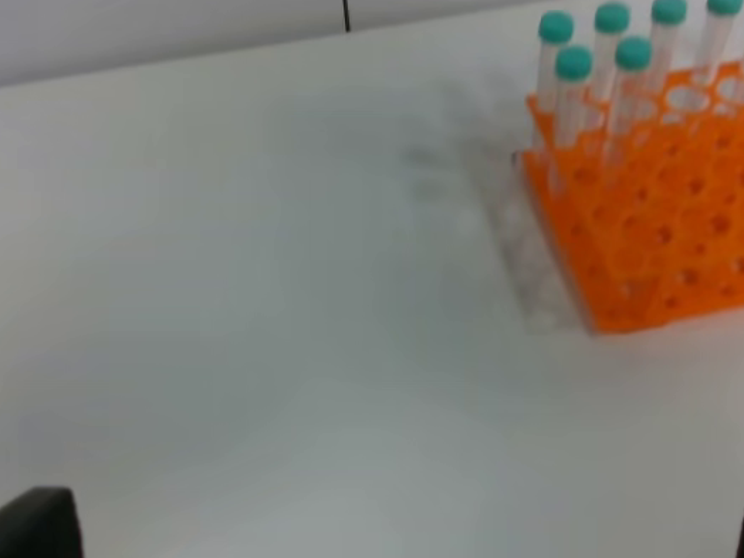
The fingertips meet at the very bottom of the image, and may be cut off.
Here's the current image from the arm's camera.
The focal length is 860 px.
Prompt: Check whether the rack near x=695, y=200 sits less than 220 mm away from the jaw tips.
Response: No

